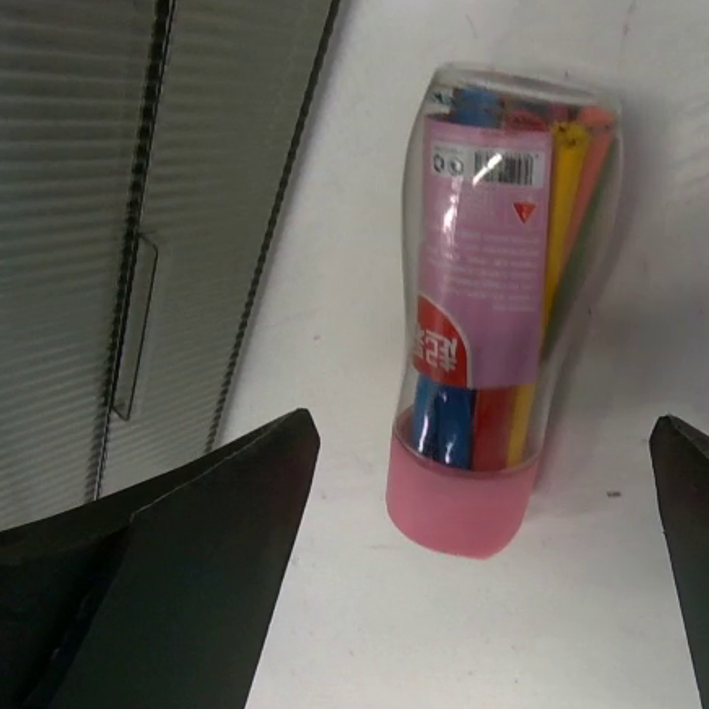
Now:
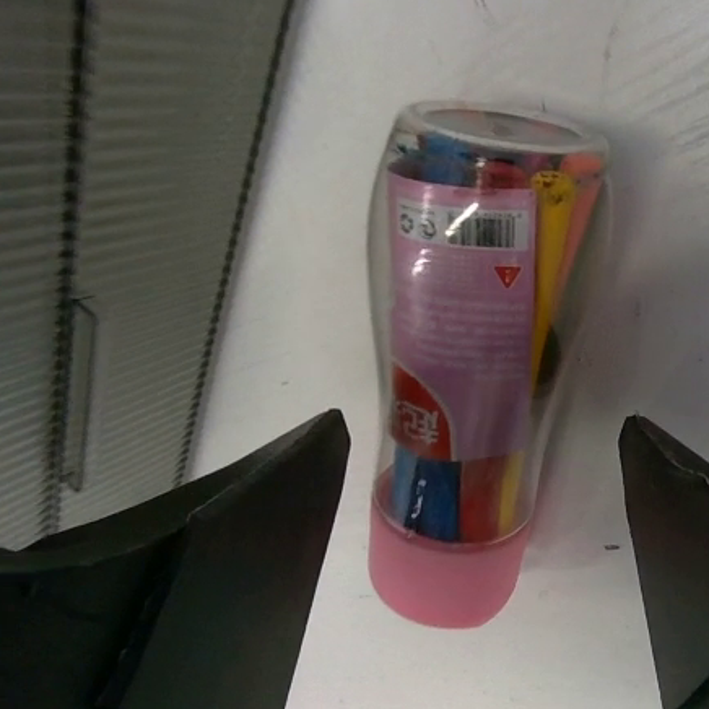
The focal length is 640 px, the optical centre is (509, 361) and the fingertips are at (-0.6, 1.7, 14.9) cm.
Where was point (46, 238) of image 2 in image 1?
[119, 170]
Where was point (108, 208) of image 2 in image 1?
[175, 149]
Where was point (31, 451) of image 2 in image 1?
[89, 376]
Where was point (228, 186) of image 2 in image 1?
[279, 141]
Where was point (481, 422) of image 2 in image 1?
[496, 352]
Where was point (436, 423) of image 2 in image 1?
[455, 351]
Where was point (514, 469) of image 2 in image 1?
[525, 401]
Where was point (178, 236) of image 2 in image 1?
[232, 184]
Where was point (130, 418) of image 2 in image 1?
[178, 358]
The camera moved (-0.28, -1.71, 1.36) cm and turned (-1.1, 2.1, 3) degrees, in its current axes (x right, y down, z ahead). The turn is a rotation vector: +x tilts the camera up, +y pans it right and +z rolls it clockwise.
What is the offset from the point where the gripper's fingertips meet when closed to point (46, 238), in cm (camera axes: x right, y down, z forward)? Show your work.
Same point in image 1: (119, 170)
Lens distortion: small
With the camera's turn undone = (119, 170) rotated by (1.1, -2.1, -3) degrees = (74, 174)
Shift in y = 174 - 238 = -64 px
Pixels from centre = 174 - 361 = -187 px
Depth = (focal length × move down - pixels from centre × move ahead) / shift = (640 × (-1.71) - (-187) × 1.36) / (-64) = (-1094.4 - (-254.32)) / (-64) = -840.08 / (-64) = 13.1 cm
Right of the camera = (x - centre x) × depth / focal length = (46 - 509) × 13.1 / 640 = -9.5 cm
Down from the camera = (y - centre y) × depth / focal length = (238 - 361) × 13.1 / 640 = -2.5 cm
From the fingertips = (right, down, depth) - fingertips = (-9.5, -2.5, 13.1) - (-0.6, 1.7, 14.9) = (-8.9, -4.2, -1.8) cm
Between the fingers? no
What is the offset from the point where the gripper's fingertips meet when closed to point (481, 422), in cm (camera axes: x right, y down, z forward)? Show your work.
Same point in image 1: (496, 352)
Lens distortion: small
With the camera's turn undone = (496, 352) rotated by (1.1, -2.1, -3) degrees = (472, 341)
Shift in y = 341 - 422 = -81 px
Pixels from centre = 341 - 361 = -20 px
Depth = (focal length × move down - pixels from centre × move ahead) / shift = (640 × (-1.71) - (-20) × 1.36) / (-81) = (-1094.4 - (-27.2)) / (-81) = -1067.2 / (-81) = 13.2 cm
Right of the camera = (x - centre x) × depth / focal length = (481 - 509) × 13.2 / 640 = -0.6 cm
Down from the camera = (y - centre y) × depth / focal length = (422 - 361) × 13.2 / 640 = 1.3 cm
From the fingertips = (right, down, depth) - fingertips = (-0.6, 1.3, 13.2) - (-0.6, 1.7, 14.9) = (0.0, -0.4, -1.7) cm
Between the fingers? maybe
